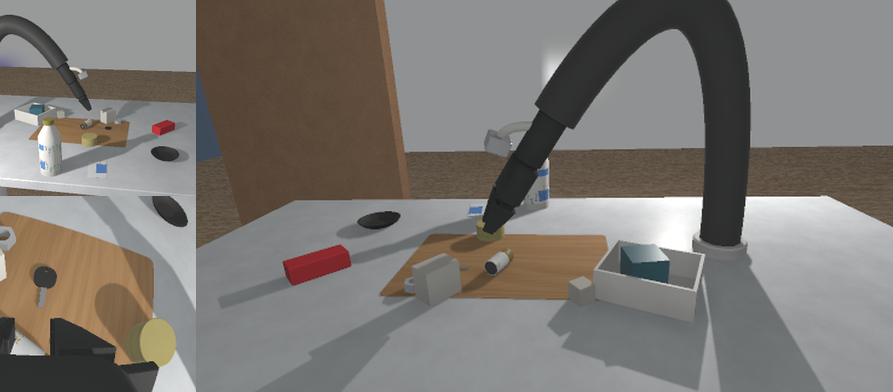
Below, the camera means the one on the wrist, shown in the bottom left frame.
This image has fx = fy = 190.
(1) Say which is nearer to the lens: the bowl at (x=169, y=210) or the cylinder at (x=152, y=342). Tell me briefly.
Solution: It looks like the cylinder is nearer.
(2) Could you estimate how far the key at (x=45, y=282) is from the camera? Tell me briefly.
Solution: Approximately 20.5 centimeters.
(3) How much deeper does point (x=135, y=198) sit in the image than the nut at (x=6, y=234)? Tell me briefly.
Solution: Approximately 12.5 centimeters.
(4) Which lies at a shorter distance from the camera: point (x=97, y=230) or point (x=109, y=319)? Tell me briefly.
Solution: Looks like point (x=109, y=319).
